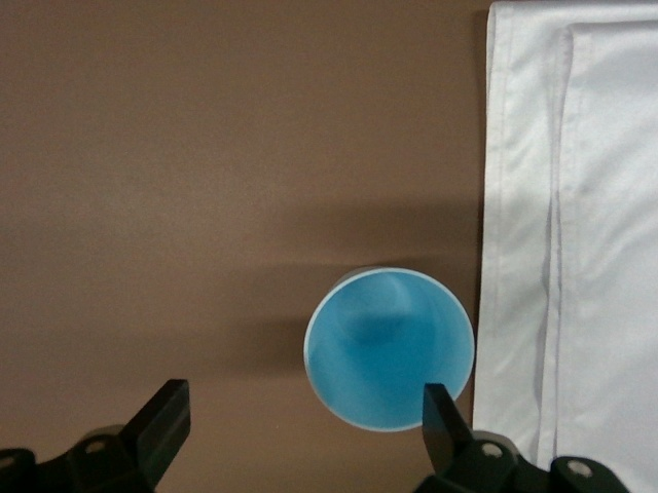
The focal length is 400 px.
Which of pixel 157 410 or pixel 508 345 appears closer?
pixel 157 410

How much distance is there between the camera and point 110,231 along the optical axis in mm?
252

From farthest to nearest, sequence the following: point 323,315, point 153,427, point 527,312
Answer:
1. point 527,312
2. point 323,315
3. point 153,427

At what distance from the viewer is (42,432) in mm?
262

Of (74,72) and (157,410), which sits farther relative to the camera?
(74,72)

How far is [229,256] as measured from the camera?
255mm

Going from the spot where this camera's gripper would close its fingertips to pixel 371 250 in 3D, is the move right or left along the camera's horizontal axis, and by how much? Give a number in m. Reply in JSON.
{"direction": "right", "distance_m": 0.036}

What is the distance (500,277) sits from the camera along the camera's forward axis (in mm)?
258

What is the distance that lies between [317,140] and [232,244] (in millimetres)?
85

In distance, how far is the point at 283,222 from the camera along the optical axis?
25.4 centimetres

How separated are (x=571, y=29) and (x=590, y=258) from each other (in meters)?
0.143

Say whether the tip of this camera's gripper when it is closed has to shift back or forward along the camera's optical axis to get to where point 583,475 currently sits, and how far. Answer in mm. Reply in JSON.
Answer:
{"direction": "back", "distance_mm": 72}

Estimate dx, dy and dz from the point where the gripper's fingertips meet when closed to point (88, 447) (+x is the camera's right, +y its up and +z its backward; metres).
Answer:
(-0.053, 0.011, 0.061)

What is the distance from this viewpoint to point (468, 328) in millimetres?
179

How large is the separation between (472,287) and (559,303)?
0.191 ft

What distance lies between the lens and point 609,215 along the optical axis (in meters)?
0.254

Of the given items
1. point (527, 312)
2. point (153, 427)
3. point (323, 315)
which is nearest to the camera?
point (153, 427)

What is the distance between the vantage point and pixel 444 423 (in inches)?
4.72

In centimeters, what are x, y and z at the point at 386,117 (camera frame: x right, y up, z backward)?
(3.4, 8.4, -24.9)

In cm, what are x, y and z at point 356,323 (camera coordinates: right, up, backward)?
(1.6, -4.7, -26.0)

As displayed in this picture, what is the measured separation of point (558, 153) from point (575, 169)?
0.049ft

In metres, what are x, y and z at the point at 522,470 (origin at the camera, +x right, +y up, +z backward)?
(0.049, -0.057, -0.102)

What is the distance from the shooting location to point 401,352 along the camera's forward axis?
244 mm

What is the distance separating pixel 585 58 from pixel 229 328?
11.03 inches

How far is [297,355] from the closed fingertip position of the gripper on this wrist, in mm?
99

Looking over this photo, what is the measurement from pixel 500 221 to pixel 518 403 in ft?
0.403
